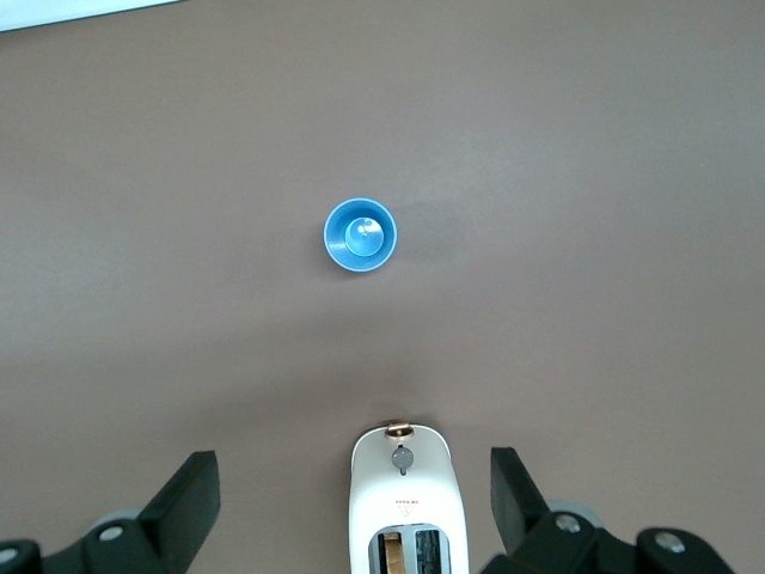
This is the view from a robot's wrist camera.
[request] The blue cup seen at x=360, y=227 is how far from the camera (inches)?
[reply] The depth is 24.0 inches.
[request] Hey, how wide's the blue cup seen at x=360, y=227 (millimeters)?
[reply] Probably around 88 millimeters.
